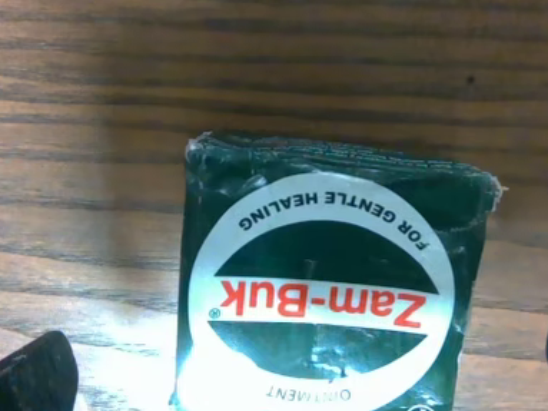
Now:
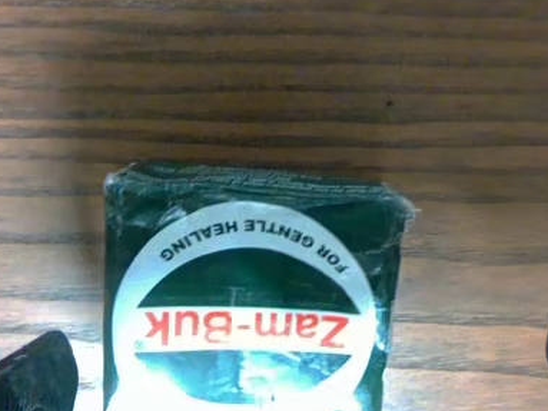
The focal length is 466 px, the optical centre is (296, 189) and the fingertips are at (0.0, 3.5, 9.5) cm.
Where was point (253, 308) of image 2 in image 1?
[329, 282]
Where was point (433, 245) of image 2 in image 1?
[506, 228]
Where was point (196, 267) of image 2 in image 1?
[274, 237]
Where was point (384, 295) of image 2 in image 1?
[465, 275]
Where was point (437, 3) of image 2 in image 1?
out of view
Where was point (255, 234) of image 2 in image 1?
[335, 206]
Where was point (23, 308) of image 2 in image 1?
[92, 273]
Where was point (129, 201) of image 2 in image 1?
[212, 167]
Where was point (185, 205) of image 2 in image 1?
[267, 174]
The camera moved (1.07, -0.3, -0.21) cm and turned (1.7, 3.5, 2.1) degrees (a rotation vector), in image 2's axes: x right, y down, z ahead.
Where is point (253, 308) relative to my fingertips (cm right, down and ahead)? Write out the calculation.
Match in image 1: (329, 282)
Lens distortion: small
Corrected for the turn = (329, 282) rotated by (-1.7, -3.5, -2.1) degrees = (304, 295)
Disparity in x = 304 - 253 = 51 px
Pixels from centre = 304 - 296 = 8 px
Depth = (focal length * move right - pixels from centre * move ahead) / disparity = (466 * 1.07 - 8 * (-0.21)) / 51 = (498.62 - (-1.68)) / 51 = 500.3 / 51 = 9.8 cm
Right of the camera = (x - centre x) * depth / focal length = (253 - 296) * 9.8 / 466 = -0.9 cm
Down from the camera = (y - centre y) * depth / focal length = (308 - 189) * 9.8 / 466 = 2.5 cm
From the fingertips = (right, down, depth) - fingertips = (-0.9, 2.5, 9.8) - (0.0, 3.5, 9.5) = (-0.9, -1.0, 0.3) cm
If I closed now, would that point be between the fingertips? maybe
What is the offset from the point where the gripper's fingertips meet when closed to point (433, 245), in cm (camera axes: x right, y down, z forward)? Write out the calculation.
Match in image 1: (506, 228)
Lens distortion: small
Corrected for the turn = (506, 228) rotated by (-1.7, -3.5, -2.1) degrees = (475, 234)
Disparity in x = 475 - 433 = 42 px
Pixels from centre = 475 - 296 = 179 px
Depth = (focal length * move right - pixels from centre * move ahead) / disparity = (466 * 1.07 - 179 * (-0.21)) / 42 = (498.62 - (-37.59)) / 42 = 536.21 / 42 = 12.8 cm
Right of the camera = (x - centre x) * depth / focal length = (433 - 296) * 12.8 / 466 = 3.8 cm
Down from the camera = (y - centre y) * depth / focal length = (245 - 189) * 12.8 / 466 = 1.5 cm
From the fingertips = (right, down, depth) - fingertips = (3.8, 1.5, 12.8) - (0.0, 3.5, 9.5) = (3.8, -2.0, 3.3) cm
If I closed now, would that point be between the fingertips? no
